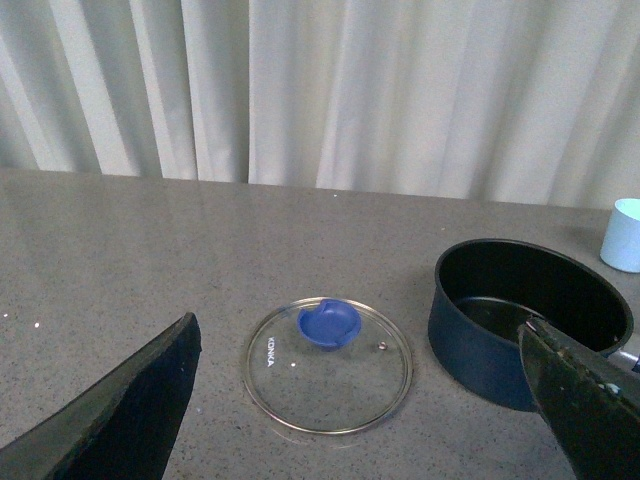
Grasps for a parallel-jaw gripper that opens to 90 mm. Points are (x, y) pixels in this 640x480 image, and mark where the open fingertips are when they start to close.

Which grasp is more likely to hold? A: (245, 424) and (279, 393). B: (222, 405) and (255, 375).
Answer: A

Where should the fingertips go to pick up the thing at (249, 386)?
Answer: [[240, 408], [270, 391]]

